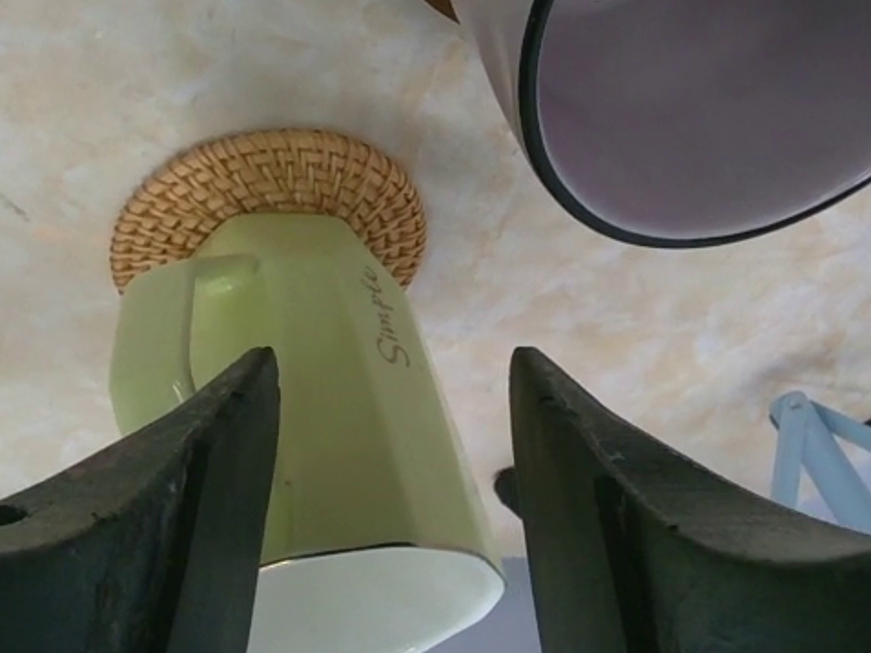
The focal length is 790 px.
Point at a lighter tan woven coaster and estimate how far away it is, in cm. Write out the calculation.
Location: (272, 174)
Endpoints: (122, 210), (421, 206)
Span in the image = √((421 − 122)² + (210 − 206)²) = 299 px
True span ≈ 9.1 cm
Depth = focal length × true span ÷ span in the image = 790 × 9.1 ÷ 299 = 24.0 cm
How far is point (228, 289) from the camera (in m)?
0.205
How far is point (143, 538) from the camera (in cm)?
6.9
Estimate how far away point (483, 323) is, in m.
0.317
